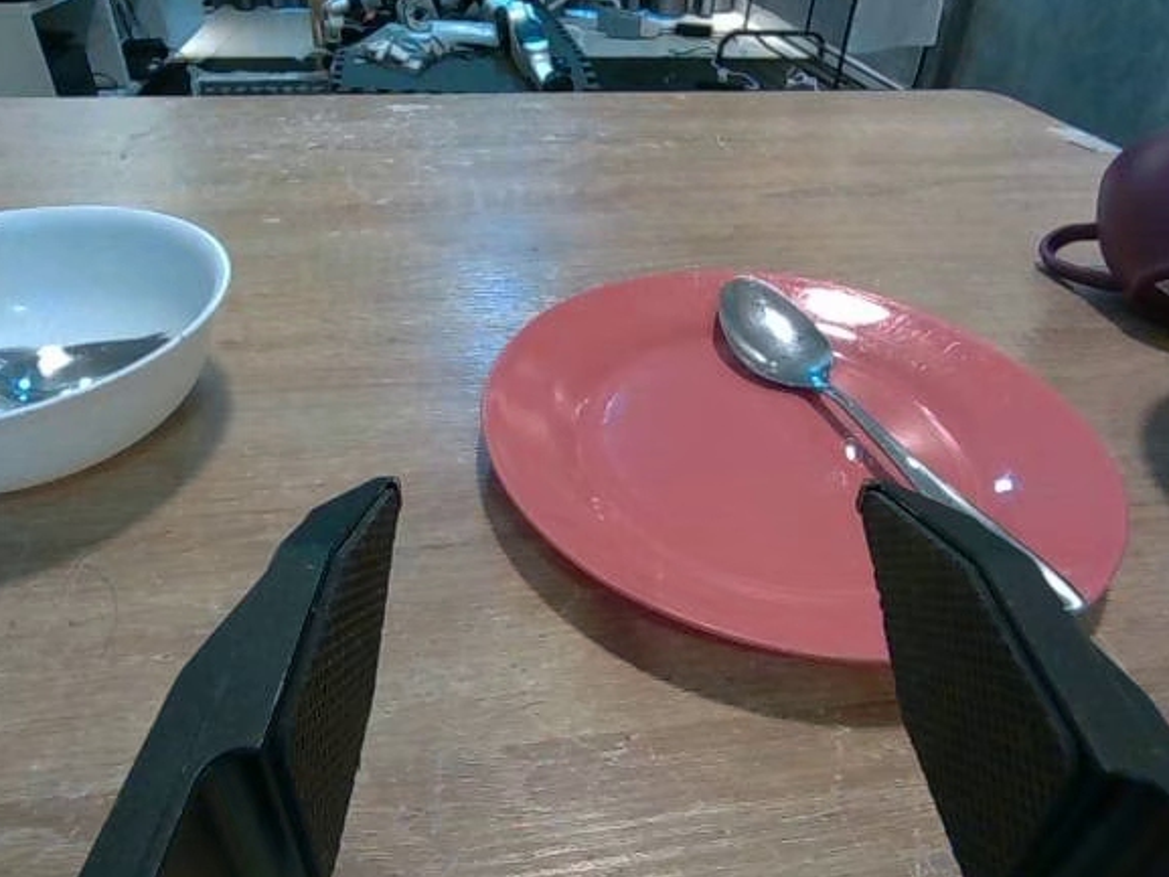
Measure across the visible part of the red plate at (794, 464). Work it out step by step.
Real span ~ 18.7 cm
Edge pixels: (487, 388), (1126, 548)
Span in pixels = sqrt((1126 - 487)**2 + (548 - 388)**2) = 659 px
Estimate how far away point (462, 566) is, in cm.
22.7
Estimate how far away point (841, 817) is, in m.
0.18
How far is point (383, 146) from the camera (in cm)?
53.6
